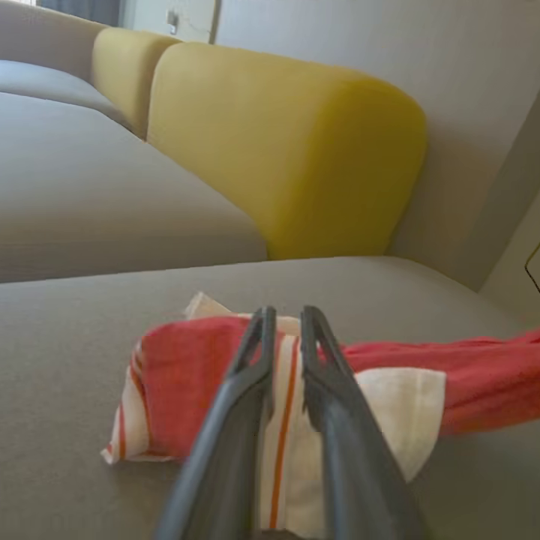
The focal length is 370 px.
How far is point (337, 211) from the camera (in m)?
0.748
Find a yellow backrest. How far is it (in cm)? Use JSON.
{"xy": [294, 132], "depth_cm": 72.6}
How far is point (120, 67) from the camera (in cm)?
161.8
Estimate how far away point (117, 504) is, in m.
0.203
